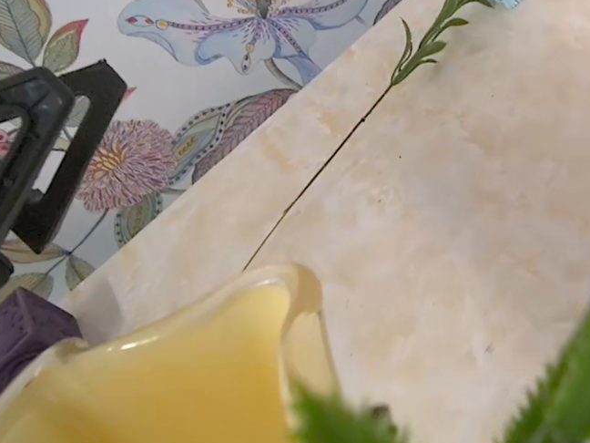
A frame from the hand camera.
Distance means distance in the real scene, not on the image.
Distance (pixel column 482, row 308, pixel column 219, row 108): 14 inches.
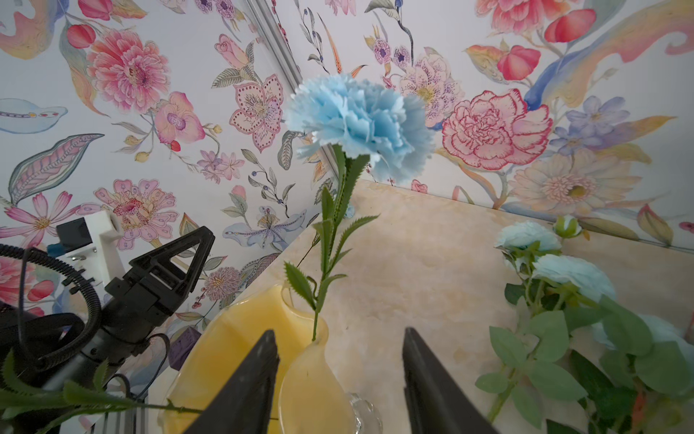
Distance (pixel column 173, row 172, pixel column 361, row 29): 19 inches.
